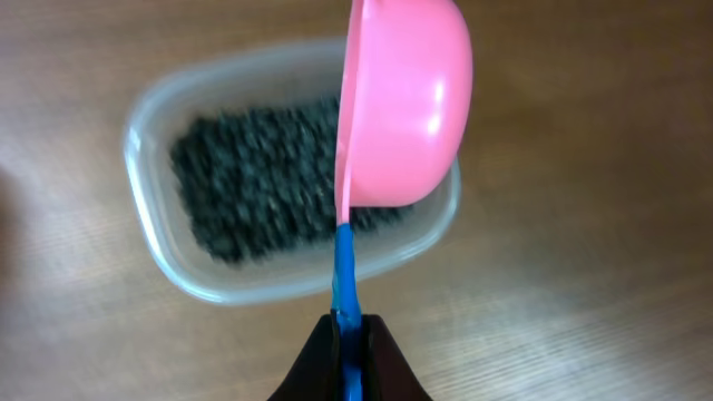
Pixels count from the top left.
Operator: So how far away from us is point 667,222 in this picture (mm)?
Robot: about 300 mm
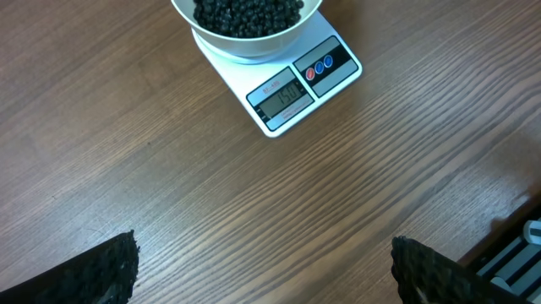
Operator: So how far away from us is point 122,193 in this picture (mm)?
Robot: about 333 mm
